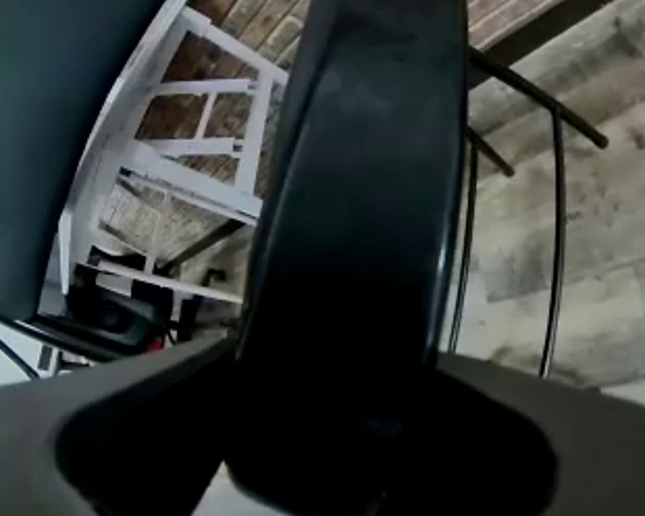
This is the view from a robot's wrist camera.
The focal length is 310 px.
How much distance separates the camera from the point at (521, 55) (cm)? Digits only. 64.1
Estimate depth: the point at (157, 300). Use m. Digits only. 1.239
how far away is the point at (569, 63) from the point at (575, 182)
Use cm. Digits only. 30.8
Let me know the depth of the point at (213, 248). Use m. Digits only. 1.880
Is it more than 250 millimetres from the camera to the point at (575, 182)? yes
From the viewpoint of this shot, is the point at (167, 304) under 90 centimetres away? no
